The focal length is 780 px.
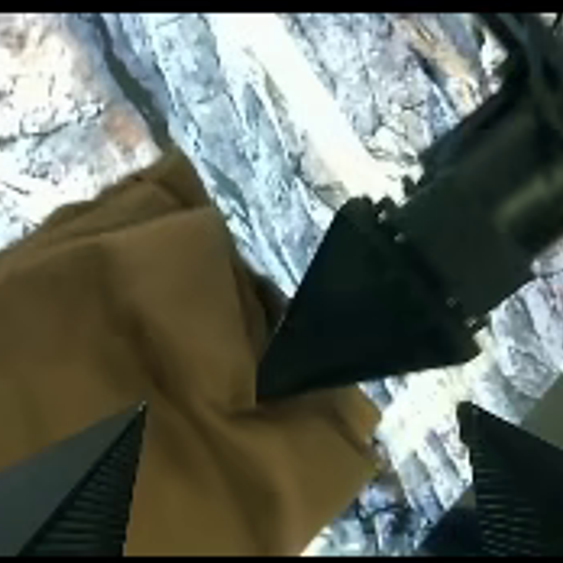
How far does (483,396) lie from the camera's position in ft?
1.353

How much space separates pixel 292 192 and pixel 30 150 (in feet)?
0.414

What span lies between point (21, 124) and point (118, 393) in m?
0.124

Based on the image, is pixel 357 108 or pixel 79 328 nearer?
pixel 79 328

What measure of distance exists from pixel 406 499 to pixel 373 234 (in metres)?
0.190

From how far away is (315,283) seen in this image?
0.792 ft

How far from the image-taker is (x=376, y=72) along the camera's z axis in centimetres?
43.7

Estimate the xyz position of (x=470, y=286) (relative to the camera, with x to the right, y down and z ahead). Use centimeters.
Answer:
(5.4, 0.1, 22.1)

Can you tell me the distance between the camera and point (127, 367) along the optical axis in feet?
0.970

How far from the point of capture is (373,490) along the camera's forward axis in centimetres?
36.4

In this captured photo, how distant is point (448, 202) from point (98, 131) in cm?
18.2

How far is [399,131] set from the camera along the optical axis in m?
0.434

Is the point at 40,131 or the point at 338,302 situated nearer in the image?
the point at 338,302

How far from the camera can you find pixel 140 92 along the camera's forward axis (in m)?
0.360

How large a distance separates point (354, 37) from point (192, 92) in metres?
0.113

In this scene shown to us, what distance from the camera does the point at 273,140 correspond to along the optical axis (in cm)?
39.0

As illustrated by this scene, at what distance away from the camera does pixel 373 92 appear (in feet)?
1.417

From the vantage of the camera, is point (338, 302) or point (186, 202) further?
point (186, 202)

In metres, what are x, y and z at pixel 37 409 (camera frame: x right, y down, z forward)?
(-0.087, 0.046, 0.276)

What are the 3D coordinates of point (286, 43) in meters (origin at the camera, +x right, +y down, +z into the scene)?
(0.003, -0.125, 0.411)

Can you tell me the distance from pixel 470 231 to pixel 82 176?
7.20 inches
